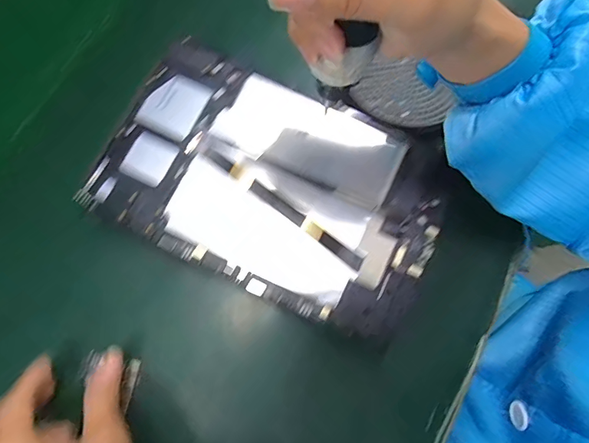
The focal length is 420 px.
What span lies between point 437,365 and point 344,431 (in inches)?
3.29

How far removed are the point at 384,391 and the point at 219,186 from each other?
192 mm

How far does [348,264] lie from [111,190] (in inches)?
6.95

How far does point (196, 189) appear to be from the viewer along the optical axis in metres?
0.304

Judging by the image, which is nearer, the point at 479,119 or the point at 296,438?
the point at 479,119

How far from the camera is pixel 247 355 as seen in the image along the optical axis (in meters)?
0.322

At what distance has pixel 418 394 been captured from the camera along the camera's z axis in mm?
302

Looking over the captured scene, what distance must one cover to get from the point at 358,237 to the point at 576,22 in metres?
0.171

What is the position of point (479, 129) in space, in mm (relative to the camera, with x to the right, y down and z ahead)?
(104, -52, 235)

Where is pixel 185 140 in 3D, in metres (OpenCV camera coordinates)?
(-0.080, -0.059, 0.306)

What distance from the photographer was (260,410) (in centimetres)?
31.4

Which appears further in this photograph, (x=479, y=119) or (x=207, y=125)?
(x=207, y=125)

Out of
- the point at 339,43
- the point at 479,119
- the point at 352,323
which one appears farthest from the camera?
the point at 352,323

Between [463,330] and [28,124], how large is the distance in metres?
0.389

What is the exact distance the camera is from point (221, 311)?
0.326 m

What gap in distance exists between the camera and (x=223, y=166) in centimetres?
30.7

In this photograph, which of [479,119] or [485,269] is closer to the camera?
[479,119]

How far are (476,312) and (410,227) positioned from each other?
0.285 ft

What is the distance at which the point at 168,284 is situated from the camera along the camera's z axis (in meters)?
0.326

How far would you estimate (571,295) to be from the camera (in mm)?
363

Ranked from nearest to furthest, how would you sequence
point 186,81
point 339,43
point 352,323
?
point 339,43, point 352,323, point 186,81

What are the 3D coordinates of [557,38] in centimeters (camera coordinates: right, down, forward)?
(13.6, -9.4, 21.8)

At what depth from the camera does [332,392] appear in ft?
1.027
